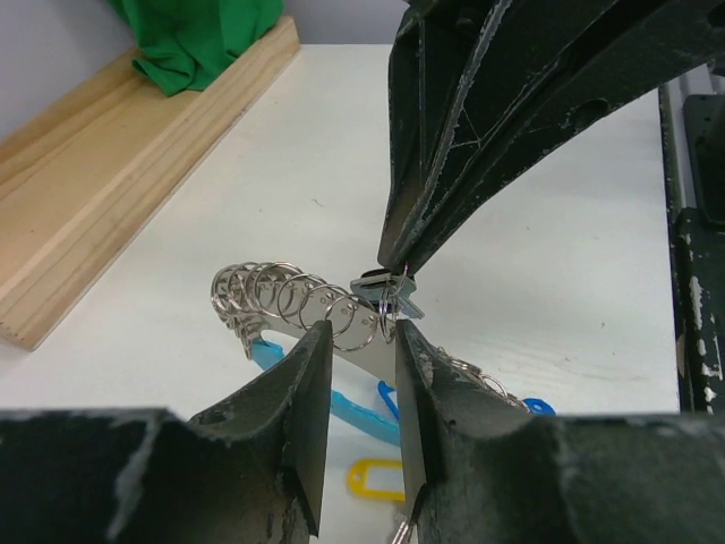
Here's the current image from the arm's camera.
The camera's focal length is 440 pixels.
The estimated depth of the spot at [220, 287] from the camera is 19.3 cm.
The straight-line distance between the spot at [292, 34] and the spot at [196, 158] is 28.9 cm.
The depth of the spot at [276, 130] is 54.1 cm.
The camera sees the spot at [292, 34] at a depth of 66.6 cm.
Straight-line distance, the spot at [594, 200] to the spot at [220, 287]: 33.4 cm.
